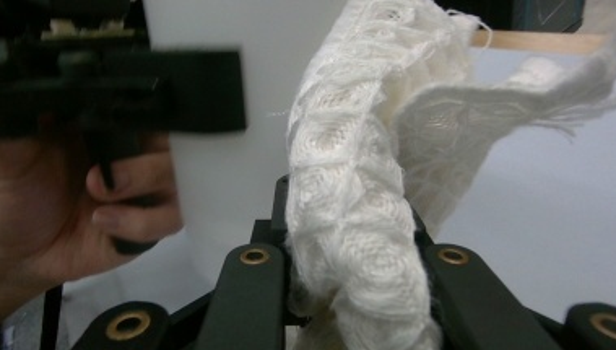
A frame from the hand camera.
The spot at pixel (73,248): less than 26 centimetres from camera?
Yes
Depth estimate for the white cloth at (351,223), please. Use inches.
~2.7 inches
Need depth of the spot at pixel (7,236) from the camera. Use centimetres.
~16.7 centimetres
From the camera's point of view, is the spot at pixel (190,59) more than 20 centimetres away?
No
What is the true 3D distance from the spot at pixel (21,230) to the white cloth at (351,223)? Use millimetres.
~179 millimetres
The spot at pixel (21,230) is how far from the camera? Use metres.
~0.168 metres
